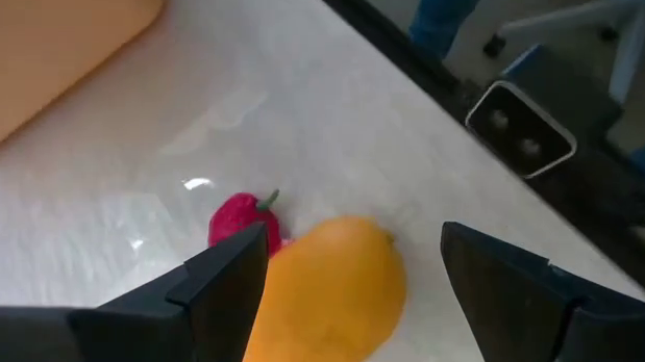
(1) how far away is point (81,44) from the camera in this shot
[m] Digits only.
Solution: 0.184
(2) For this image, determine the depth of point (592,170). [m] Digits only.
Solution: 0.131
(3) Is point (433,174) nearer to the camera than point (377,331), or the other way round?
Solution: point (377,331)
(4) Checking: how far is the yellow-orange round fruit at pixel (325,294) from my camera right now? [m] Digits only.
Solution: 0.124
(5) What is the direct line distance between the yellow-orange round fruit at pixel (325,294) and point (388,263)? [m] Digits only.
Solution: 0.029
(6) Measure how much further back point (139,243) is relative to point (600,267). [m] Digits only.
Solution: 0.038
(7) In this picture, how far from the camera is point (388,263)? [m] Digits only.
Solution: 0.136
